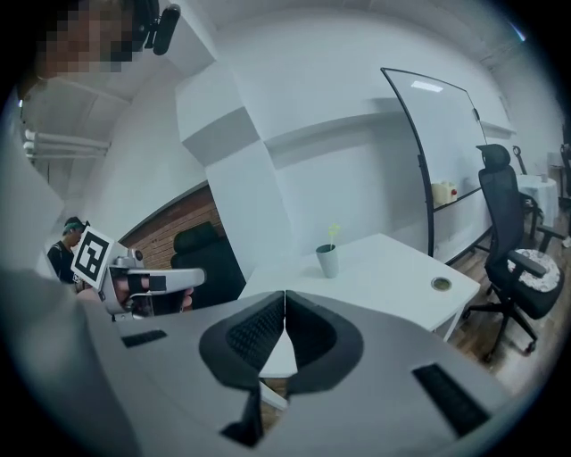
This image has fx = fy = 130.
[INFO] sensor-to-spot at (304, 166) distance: 846 mm
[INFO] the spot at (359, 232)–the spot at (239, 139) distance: 977 mm
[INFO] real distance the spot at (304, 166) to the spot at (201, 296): 1171 mm
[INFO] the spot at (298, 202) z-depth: 899 mm
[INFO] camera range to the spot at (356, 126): 743 mm
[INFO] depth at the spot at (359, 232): 896 mm
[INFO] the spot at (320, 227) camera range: 919 mm
